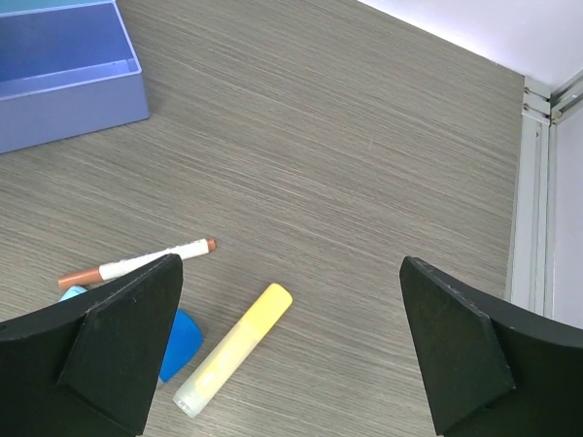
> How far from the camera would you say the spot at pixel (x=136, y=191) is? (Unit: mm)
338
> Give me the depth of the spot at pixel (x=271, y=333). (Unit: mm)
319
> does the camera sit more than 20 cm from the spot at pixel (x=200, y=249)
yes
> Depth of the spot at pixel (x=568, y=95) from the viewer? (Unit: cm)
50.9
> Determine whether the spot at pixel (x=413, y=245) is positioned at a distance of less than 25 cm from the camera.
no
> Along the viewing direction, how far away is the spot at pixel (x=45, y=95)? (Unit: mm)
283
